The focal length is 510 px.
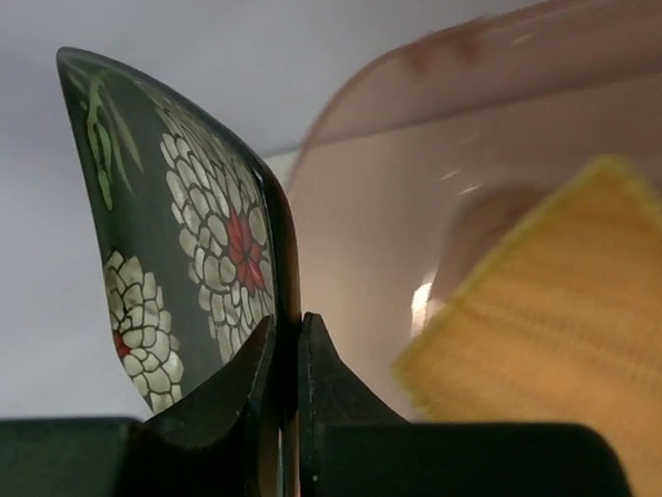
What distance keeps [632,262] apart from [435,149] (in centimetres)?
24.7

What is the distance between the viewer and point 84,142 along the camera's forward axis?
20.4cm

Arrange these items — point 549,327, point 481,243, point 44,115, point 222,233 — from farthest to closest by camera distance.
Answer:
point 44,115 → point 481,243 → point 549,327 → point 222,233

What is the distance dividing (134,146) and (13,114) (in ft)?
1.94

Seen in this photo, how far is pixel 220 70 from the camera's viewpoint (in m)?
0.57

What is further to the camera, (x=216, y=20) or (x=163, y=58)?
(x=163, y=58)

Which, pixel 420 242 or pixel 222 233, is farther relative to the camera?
pixel 420 242

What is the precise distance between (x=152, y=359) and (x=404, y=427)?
20.3cm

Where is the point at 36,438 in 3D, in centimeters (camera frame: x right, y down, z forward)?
(-1.9, 1.3, 3.2)

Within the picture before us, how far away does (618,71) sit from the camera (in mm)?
371

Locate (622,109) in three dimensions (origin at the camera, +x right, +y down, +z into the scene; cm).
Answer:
(21.0, -10.0, 37.6)

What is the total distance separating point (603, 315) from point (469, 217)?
16.0cm

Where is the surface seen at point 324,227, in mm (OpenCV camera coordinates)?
(-8, -24, 611)

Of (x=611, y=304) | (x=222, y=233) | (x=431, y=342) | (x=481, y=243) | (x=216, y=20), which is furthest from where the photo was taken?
(x=216, y=20)

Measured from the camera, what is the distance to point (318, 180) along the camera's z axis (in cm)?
65.6

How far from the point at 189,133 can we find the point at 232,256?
4.4 cm

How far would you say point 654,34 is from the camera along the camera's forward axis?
1.095 feet

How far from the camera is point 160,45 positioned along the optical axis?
1.820ft

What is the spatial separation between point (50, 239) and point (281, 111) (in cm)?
36.2

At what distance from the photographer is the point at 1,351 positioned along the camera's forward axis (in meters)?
0.65

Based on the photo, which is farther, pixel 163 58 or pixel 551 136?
pixel 163 58

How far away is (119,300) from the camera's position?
22.1 cm

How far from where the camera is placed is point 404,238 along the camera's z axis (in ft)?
1.66
